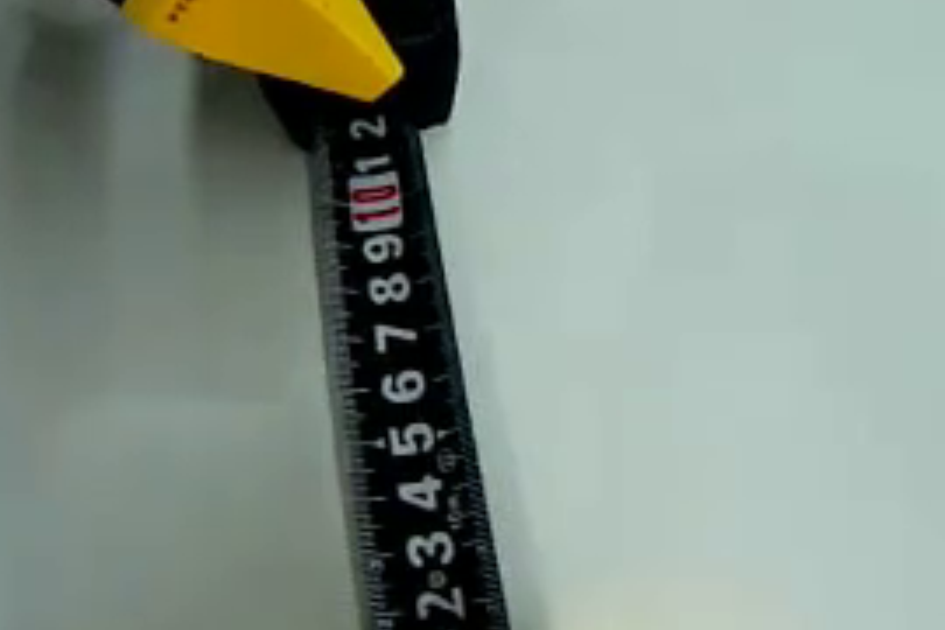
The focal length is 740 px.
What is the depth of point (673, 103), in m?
0.169
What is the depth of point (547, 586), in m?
0.131
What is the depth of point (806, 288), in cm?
14.9
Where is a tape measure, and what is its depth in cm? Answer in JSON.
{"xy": [428, 572], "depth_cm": 11.8}
